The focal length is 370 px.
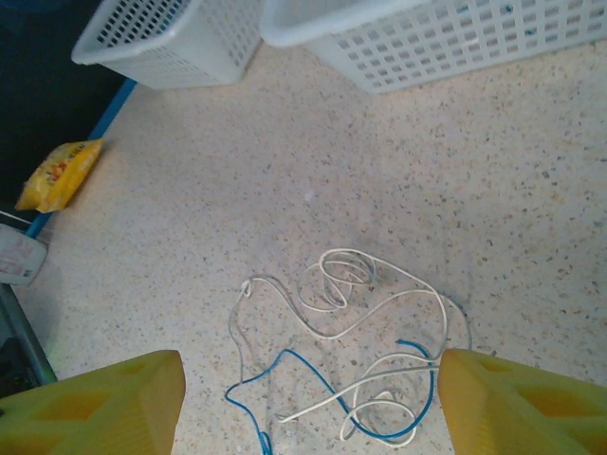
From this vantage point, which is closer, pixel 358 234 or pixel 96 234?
pixel 358 234

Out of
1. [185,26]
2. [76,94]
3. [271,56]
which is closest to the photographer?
[185,26]

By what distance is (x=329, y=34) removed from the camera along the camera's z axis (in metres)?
0.214

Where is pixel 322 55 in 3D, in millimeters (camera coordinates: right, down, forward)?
(12, -120, 252)

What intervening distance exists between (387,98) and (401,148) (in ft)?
0.182

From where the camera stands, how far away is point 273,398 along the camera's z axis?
25.1cm

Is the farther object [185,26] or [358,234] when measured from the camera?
[185,26]

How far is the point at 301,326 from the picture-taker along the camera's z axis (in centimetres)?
26.3

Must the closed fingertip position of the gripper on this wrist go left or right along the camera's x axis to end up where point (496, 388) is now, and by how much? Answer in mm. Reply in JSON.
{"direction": "right", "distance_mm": 35}

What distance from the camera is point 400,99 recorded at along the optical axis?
0.979 feet

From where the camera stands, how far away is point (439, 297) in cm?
20.8

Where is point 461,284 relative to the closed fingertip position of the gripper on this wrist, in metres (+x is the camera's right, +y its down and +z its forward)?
(0.091, -0.003, 0.125)

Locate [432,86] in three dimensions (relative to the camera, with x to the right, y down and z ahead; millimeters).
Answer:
(99, -112, 286)

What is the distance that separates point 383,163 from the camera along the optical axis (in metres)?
0.282

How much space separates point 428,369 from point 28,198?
1.907ft

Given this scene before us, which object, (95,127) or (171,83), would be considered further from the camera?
(95,127)

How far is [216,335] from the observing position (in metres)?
0.300

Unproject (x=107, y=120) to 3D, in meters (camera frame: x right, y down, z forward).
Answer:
(-0.338, -0.190, 0.632)

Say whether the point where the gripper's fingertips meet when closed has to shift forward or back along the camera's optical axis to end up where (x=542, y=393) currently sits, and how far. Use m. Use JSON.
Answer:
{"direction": "back", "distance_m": 0.022}

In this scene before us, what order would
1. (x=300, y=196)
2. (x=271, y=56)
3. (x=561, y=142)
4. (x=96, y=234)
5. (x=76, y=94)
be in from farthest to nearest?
1. (x=76, y=94)
2. (x=96, y=234)
3. (x=271, y=56)
4. (x=300, y=196)
5. (x=561, y=142)

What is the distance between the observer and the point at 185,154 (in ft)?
1.434

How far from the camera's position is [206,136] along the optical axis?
42.9 centimetres

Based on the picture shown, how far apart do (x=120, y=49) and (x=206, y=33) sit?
0.097 meters

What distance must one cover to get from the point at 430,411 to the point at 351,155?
0.191 m

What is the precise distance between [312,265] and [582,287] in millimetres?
164

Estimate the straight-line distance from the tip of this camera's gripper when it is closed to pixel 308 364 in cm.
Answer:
14.7

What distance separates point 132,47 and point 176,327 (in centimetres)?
27.8
